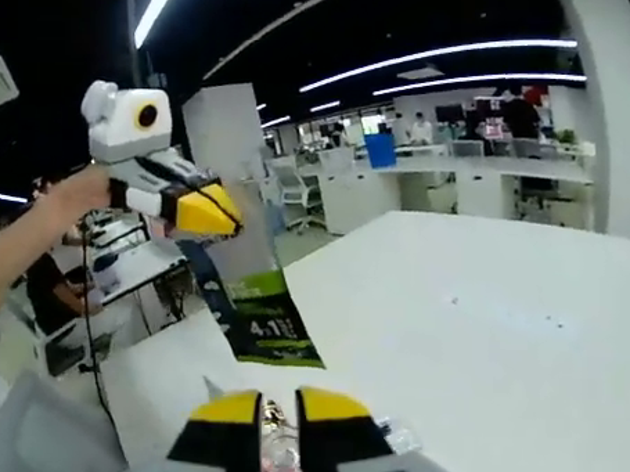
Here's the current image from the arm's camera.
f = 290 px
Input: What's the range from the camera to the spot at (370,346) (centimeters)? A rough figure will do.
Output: roughly 44 cm
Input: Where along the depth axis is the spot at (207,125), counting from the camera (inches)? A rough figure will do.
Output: roughly 161 in
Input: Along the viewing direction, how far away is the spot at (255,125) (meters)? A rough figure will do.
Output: roughly 4.57 m
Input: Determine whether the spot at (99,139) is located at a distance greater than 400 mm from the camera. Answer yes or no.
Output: no
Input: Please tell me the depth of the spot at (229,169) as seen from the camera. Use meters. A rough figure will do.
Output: roughly 4.34 m
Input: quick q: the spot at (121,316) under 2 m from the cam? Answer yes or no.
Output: yes
